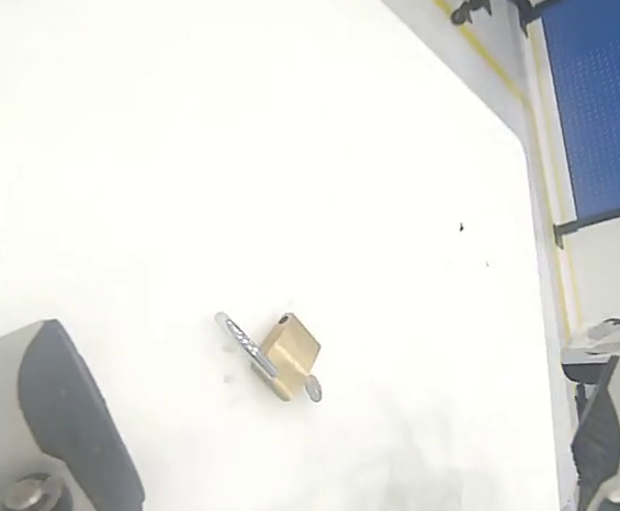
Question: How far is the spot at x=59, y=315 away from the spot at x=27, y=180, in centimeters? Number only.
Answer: 6.0

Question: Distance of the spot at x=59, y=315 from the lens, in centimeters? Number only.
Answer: 23.6

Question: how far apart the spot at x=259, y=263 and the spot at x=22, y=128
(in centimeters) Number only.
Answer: 14.3

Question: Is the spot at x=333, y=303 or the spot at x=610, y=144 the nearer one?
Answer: spot at x=333, y=303

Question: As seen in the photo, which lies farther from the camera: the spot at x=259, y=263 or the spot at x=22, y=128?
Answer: spot at x=259, y=263

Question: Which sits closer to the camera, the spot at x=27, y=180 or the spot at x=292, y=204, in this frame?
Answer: spot at x=27, y=180

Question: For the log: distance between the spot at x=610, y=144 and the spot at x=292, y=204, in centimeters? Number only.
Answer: 315.4

